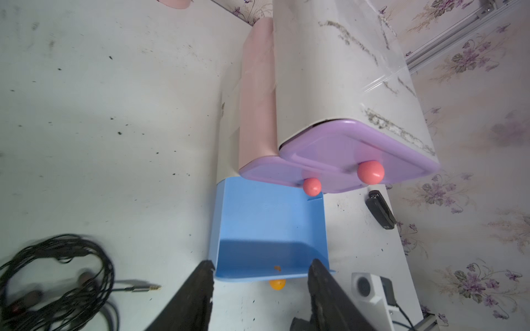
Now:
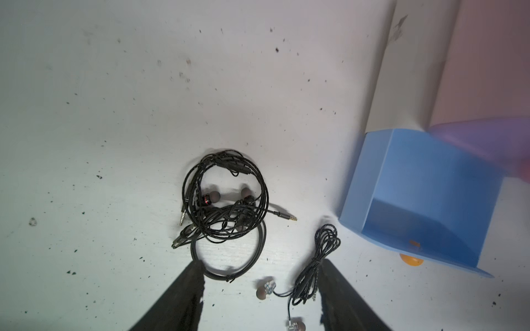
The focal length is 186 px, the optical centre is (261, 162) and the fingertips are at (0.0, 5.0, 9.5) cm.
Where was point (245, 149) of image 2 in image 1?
[85, 229]
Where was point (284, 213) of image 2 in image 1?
[141, 286]
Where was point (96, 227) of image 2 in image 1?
out of view
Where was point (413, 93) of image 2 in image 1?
[231, 151]
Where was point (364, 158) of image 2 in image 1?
[215, 206]
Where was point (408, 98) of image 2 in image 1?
[229, 154]
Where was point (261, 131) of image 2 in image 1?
[105, 207]
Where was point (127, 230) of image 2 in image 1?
out of view
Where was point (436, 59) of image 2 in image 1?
[235, 128]
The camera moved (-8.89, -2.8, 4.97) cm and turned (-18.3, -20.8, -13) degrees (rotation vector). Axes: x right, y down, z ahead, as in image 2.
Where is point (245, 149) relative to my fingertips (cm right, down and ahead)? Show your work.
Match in image 1: (85, 229)
Lens distortion: small
Without the rotation = (85, 229) rotated by (18.3, 20.8, 13) degrees = (184, 135)
Disparity in x = 184 - 245 = -61 px
Pixels from centre = 184 - 261 = -77 px
Depth = (focal length * move right - pixels from centre * move ahead) / disparity = (186 * (-8.89) - (-77) * 4.97) / (-61) = (-1653.54 - (-382.69)) / (-61) = -1270.85 / (-61) = 20.8 cm
Right of the camera = (x - centre x) * depth / focal length = (245 - 261) * 20.8 / 186 = -1.8 cm
Down from the camera = (y - centre y) * depth / focal length = (149 - 162) * 20.8 / 186 = -1.5 cm
From the fingertips = (right, down, depth) - fingertips = (-1.8, -1.5, 20.8) - (0.0, 5.0, 9.5) = (-1.8, -6.5, 11.3) cm
Would the fingertips close on that exact spot? no
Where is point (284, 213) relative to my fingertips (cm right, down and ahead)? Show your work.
Match in image 1: (141, 286)
Lens distortion: small
Without the rotation = (141, 286) rotated by (18.3, 20.8, 13) degrees = (217, 187)
Disparity in x = 217 - 284 = -67 px
Pixels from centre = 217 - 261 = -44 px
Depth = (focal length * move right - pixels from centre * move ahead) / disparity = (186 * (-8.89) - (-44) * 4.97) / (-67) = (-1653.54 - (-218.68)) / (-67) = -1434.86 / (-67) = 21.4 cm
Right of the camera: about 2.6 cm
Down from the camera: about 5.5 cm
From the fingertips = (right, down, depth) - fingertips = (2.6, 5.5, 21.4) - (0.0, 5.0, 9.5) = (2.6, 0.5, 11.9) cm
Would the fingertips close on that exact spot? no
